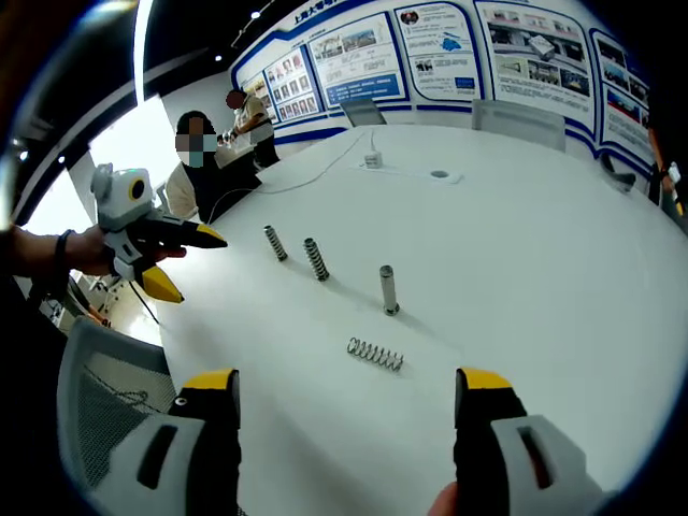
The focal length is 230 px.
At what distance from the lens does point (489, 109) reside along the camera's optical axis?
2.060 ft

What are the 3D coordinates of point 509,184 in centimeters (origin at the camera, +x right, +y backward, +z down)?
(32.8, -35.5, -16.8)

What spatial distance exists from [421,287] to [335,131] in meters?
2.97

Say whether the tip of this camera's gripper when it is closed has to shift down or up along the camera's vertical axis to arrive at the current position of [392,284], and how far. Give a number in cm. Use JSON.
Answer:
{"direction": "up", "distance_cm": 4.6}

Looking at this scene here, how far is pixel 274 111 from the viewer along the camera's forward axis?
115.74 inches

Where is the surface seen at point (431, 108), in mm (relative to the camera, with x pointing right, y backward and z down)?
(785, -1647, -1497)

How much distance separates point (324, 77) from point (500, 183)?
278.3 centimetres

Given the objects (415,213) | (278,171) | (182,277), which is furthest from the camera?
(278,171)

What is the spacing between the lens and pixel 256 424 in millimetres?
159

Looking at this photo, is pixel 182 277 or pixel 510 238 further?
pixel 182 277

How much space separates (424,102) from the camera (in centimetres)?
165.1

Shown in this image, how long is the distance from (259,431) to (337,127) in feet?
10.09

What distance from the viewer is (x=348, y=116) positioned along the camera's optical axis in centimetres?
159.8

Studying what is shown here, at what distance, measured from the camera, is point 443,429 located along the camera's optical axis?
5.08 inches

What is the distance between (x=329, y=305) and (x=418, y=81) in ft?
7.45

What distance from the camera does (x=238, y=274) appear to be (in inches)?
13.01

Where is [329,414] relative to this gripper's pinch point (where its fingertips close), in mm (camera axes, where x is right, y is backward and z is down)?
(-20, -34, 62)

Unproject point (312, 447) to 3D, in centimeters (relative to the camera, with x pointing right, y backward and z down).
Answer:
(-2.9, -13.9, 14.7)

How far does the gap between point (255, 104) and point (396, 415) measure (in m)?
2.47

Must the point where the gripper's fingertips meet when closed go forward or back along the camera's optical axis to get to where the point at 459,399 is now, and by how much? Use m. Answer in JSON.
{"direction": "back", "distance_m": 0.040}

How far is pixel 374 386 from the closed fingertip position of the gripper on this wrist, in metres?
0.06

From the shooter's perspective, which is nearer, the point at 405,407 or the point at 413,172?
the point at 405,407

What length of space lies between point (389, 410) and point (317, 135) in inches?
132.88

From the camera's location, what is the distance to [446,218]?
31.3 cm

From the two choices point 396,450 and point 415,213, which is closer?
point 396,450

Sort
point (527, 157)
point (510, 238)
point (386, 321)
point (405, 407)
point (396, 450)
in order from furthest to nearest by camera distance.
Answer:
point (527, 157)
point (510, 238)
point (386, 321)
point (405, 407)
point (396, 450)

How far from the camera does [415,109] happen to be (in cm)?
175.9
